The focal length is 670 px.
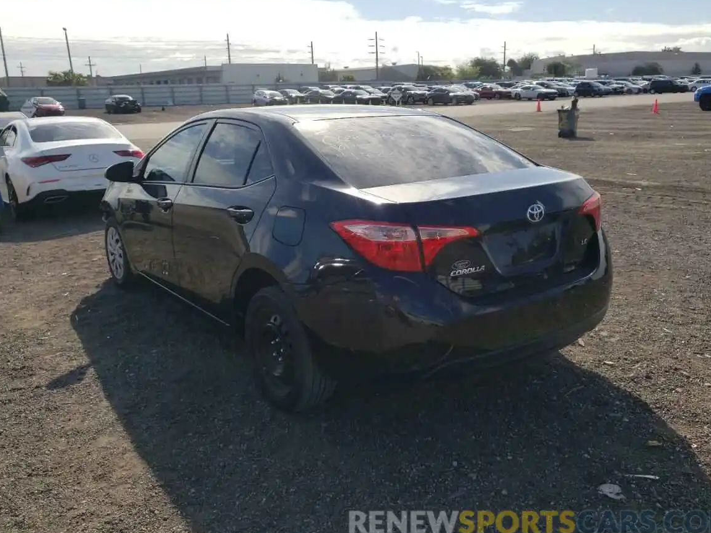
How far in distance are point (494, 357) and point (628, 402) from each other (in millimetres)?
1106

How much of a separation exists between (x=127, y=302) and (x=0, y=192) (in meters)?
4.97

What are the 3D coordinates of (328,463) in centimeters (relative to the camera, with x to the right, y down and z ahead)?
(-13, 99, 334)

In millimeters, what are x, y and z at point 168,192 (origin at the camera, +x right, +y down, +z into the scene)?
(-1344, -531, 4793)

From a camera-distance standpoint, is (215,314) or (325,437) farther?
(215,314)

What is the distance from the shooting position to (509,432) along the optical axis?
353 centimetres

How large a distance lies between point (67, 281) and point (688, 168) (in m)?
11.2

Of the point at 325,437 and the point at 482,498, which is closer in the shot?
the point at 482,498

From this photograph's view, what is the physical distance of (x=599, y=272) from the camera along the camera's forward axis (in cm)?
362

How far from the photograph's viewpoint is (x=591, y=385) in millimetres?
3993

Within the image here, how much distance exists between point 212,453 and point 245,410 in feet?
1.52

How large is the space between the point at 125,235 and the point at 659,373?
4270 millimetres

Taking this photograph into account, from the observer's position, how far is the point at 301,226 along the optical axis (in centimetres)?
339

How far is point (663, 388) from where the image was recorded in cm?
391

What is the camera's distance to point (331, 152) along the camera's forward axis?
369 cm

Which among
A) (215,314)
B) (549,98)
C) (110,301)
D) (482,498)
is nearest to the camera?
(482,498)

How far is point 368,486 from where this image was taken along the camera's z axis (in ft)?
10.3

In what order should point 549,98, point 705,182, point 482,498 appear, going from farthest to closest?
point 549,98 > point 705,182 > point 482,498

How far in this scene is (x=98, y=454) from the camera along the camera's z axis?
11.6ft

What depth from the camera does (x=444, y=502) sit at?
3.00m

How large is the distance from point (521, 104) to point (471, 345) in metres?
49.2

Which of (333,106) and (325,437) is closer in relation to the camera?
(325,437)

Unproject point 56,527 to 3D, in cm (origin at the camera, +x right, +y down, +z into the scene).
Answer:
(-132, 115, 296)
